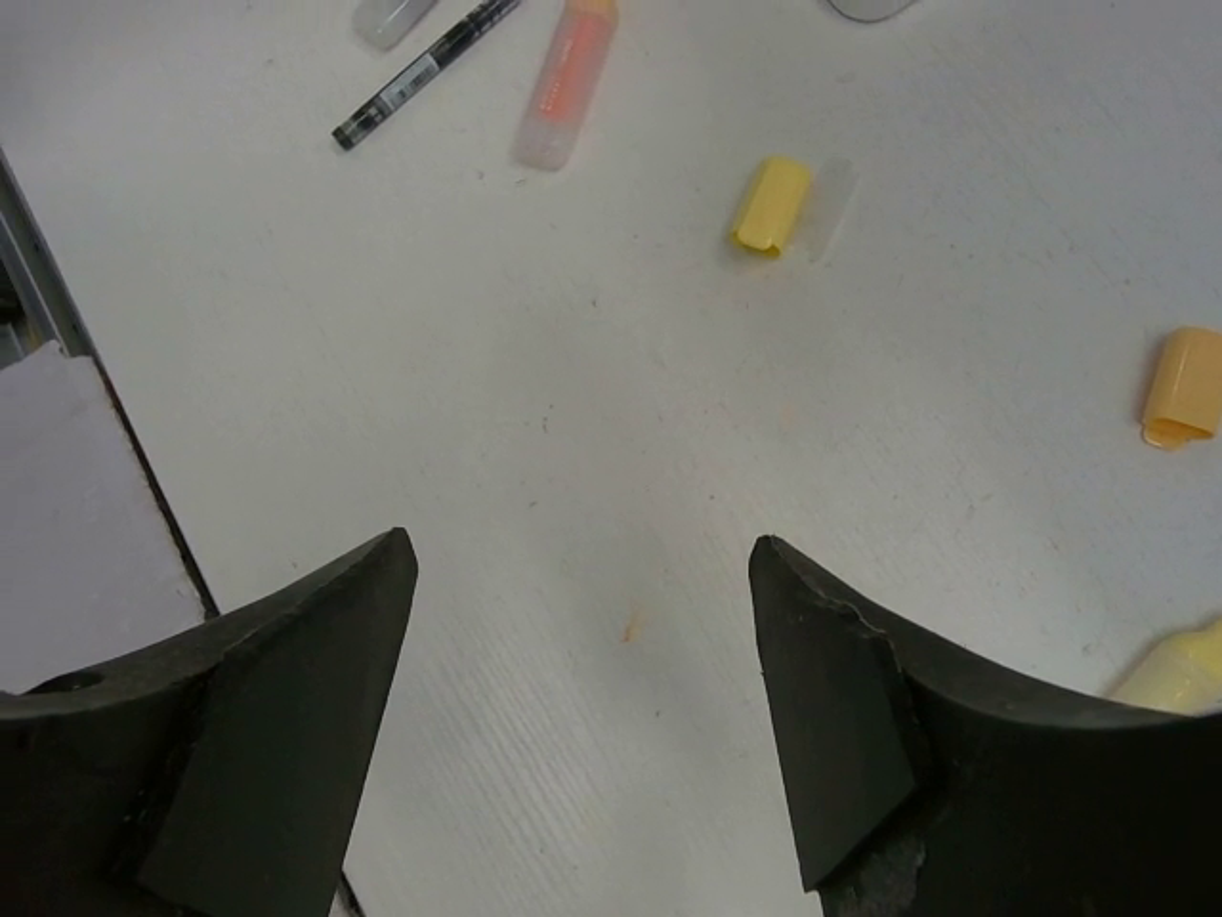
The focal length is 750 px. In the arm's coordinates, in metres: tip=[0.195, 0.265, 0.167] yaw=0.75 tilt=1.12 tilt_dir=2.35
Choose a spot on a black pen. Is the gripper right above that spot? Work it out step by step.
Black pen: at (451, 46)
Going straight down, the gripper lands at: (625, 600)
Error right in the picture ~ -0.078 m
Error up in the picture ~ 0.249 m
Picture right, in the arm's axes = (cos(yaw), sin(yaw)) = (cos(0.75), sin(0.75)) = (0.732, 0.682)
Picture up, in the arm's axes = (-sin(yaw), cos(yaw)) = (-0.682, 0.732)
Move = error right * picture right + error up * picture up = -0.078 * (0.732, 0.682) + 0.249 * (-0.682, 0.732) = (-0.227, 0.129) m
Target = tip + move = (0.195, 0.265) + (-0.227, 0.129) = (-0.032, 0.394) m
Distance to move = sqrt((-0.227)**2 + 0.129**2) = 0.261 m
Lined up (within 0.02 m)? 0.261 >= 0.02, so no
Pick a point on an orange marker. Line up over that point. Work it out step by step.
Orange marker: at (575, 62)
Going straight down, the gripper lands at: (625, 600)
Error right in the picture ~ -0.020 m
Error up in the picture ~ 0.232 m
Picture right, in the arm's axes = (cos(yaw), sin(yaw)) = (cos(0.75), sin(0.75)) = (0.732, 0.682)
Picture up, in the arm's axes = (-sin(yaw), cos(yaw)) = (-0.682, 0.732)
Move = error right * picture right + error up * picture up = -0.020 * (0.732, 0.682) + 0.232 * (-0.682, 0.732) = (-0.173, 0.156) m
Target = tip + move = (0.195, 0.265) + (-0.173, 0.156) = (0.022, 0.421) m
Distance to move = sqrt((-0.173)**2 + 0.156**2) = 0.233 m
Lined up already (within 0.02 m)? 0.233 >= 0.02, so no
